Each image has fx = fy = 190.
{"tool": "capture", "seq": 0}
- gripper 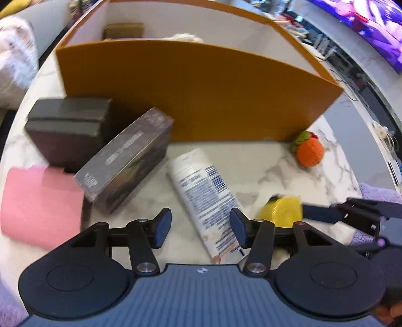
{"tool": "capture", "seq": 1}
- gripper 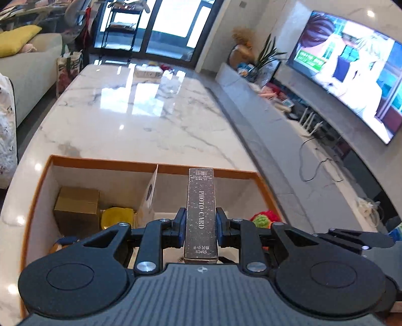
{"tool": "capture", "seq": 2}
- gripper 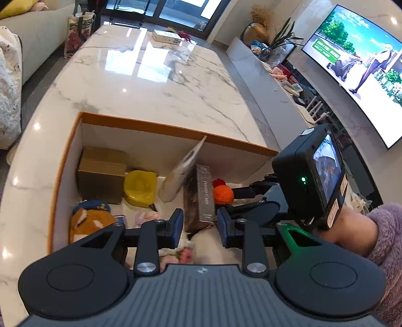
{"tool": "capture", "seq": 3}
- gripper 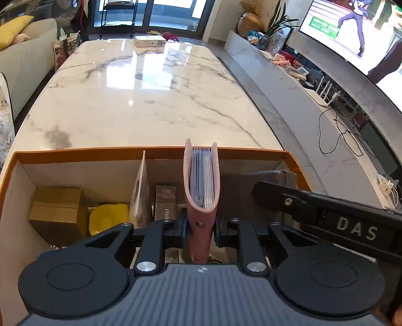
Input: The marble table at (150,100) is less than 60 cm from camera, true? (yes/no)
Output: Yes.
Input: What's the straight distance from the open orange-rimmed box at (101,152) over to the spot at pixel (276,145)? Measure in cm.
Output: 37.1 cm.
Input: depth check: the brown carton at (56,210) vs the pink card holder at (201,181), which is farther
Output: The brown carton.
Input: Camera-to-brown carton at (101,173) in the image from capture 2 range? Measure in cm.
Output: 19.1 cm.
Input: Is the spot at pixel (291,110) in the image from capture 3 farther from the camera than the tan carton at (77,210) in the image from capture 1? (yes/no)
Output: Yes.
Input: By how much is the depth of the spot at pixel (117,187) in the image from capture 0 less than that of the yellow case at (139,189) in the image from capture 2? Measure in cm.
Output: 12.5 cm.
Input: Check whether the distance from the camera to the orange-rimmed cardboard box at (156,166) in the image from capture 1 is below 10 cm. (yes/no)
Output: No.
